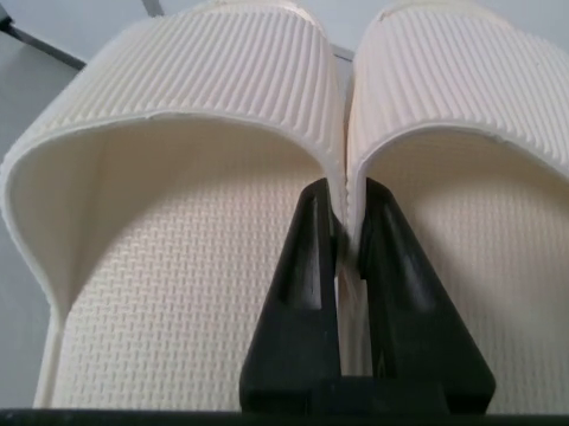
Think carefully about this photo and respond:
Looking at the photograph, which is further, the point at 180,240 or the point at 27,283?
the point at 27,283

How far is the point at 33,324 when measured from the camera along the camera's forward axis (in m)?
1.209

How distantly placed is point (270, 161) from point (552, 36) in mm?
365

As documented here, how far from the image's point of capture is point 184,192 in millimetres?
150

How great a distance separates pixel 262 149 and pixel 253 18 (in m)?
0.057

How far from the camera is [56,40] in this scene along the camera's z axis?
5.115 ft

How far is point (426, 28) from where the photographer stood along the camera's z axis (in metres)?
0.149

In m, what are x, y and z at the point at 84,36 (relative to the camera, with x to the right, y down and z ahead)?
(-0.685, -0.613, 1.401)

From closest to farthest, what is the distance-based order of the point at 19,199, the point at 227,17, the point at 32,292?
the point at 19,199 < the point at 227,17 < the point at 32,292

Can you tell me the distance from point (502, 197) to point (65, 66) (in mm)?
1891

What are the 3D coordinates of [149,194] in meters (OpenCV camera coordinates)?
(-0.049, -0.007, 0.149)

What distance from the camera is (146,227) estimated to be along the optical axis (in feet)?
0.469

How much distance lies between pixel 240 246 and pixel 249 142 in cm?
4.0

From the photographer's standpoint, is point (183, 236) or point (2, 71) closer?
point (183, 236)

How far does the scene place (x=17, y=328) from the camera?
1.209 metres

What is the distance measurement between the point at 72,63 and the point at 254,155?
1805mm

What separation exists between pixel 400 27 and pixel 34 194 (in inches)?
5.58

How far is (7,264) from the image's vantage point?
4.266 feet

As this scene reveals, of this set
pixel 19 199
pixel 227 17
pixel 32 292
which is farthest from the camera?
pixel 32 292

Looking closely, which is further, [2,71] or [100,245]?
[2,71]

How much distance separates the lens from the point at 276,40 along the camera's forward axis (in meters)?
0.144

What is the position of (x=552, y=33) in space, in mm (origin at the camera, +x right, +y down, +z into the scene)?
(258, -173, 351)

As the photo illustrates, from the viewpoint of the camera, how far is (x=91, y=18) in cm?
127.0
